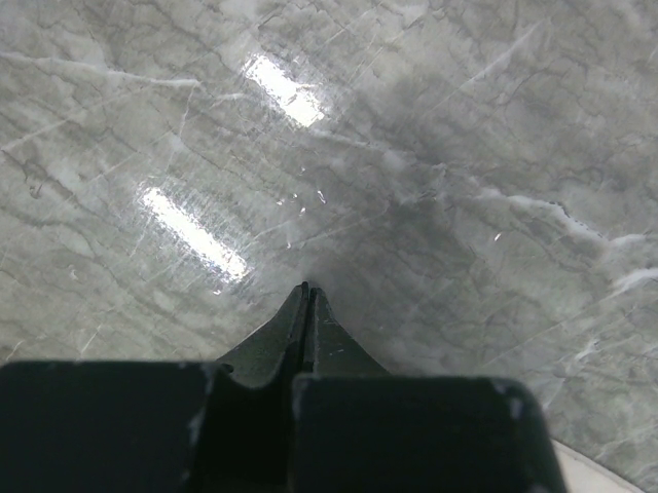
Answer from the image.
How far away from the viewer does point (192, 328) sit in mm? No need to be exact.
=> Around 158 millimetres
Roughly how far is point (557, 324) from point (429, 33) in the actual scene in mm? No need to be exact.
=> Around 116 millimetres
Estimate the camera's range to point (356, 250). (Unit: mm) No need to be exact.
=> Around 148 millimetres
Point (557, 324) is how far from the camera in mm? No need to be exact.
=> Around 153 millimetres
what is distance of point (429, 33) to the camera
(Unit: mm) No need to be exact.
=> Around 130 millimetres
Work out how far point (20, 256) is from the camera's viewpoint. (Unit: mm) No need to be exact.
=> Around 154 millimetres
